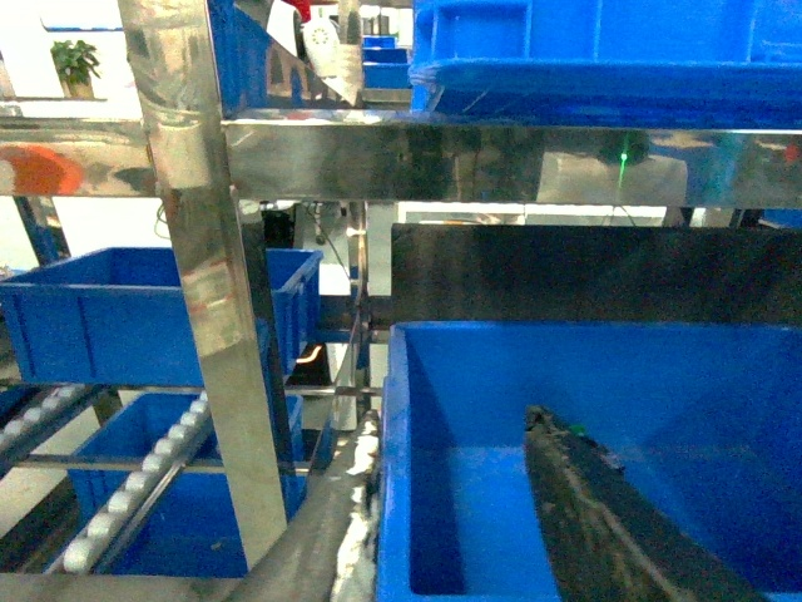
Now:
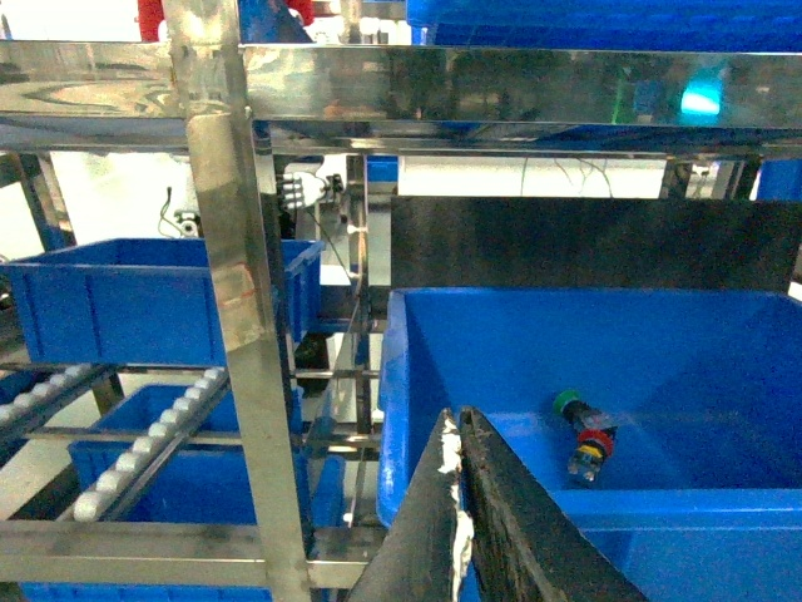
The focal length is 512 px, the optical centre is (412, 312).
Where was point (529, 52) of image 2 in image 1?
[544, 129]
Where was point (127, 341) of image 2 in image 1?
[122, 362]
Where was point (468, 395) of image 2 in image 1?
[474, 433]
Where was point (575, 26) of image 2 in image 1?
[595, 98]
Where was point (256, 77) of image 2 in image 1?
[239, 153]
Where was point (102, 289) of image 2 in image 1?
[96, 310]
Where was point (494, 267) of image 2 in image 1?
[499, 300]
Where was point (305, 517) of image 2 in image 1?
hidden
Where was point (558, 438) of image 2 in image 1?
hidden
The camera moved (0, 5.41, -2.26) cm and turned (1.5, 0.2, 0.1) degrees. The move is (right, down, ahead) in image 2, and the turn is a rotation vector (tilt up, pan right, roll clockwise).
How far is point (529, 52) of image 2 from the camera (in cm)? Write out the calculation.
In image 1: (544, 129)
Lens distortion: small
Corrected for the turn = (544, 129) rotated by (-1.5, -0.2, -0.1) degrees = (541, 144)
Disparity in y = 144 − 52 = 92 px
Pixels from centre = 144 − 312 = -168 px
Depth = (focal length × move down − pixels from centre × move ahead) ÷ disparity = (512 × 5.41 − (-168) × (-2.26)) ÷ 92 = (2769.92 − 379.68) ÷ 92 = 2390.24 ÷ 92 = 26.0 cm
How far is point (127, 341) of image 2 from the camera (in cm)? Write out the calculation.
In image 1: (122, 362)
Lens distortion: small
Corrected for the turn = (122, 362) rotated by (-1.5, -0.2, -0.1) degrees = (119, 376)
Disparity in y = 376 − 341 = 35 px
Pixels from centre = 376 − 312 = 64 px
Depth = (focal length × move down − pixels from centre × move ahead) ÷ disparity = (512 × 5.41 − 64 × (-2.26)) ÷ 35 = (2769.92 − (-144.64)) ÷ 35 = 2914.56 ÷ 35 = 83.3 cm
